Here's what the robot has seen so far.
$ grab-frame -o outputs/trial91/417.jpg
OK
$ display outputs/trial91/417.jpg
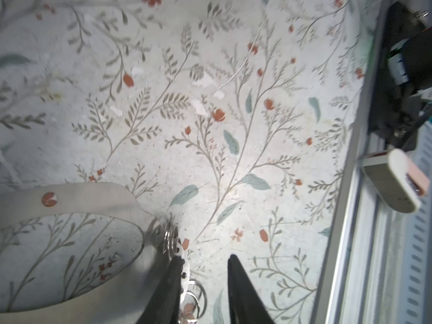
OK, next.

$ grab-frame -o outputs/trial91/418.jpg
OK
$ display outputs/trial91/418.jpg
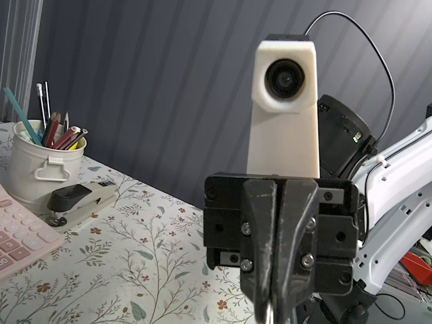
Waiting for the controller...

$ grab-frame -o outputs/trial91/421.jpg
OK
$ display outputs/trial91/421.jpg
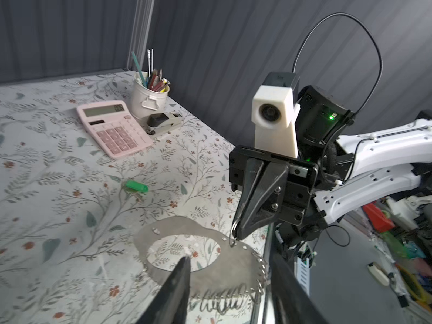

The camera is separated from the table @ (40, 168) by 365 millimetres.
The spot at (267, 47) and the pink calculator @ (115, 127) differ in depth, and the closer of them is the pink calculator @ (115, 127).
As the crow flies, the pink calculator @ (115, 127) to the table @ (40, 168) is 164 millimetres.
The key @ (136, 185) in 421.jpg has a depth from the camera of 417 millimetres.
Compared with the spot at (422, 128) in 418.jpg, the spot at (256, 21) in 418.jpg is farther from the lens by 271 millimetres.
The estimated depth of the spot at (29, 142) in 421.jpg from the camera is 388 millimetres.
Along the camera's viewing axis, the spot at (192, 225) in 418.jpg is 624 millimetres out.
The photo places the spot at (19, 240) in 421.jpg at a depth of 288 millimetres.
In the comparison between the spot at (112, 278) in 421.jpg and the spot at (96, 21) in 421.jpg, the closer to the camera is the spot at (112, 278) in 421.jpg.
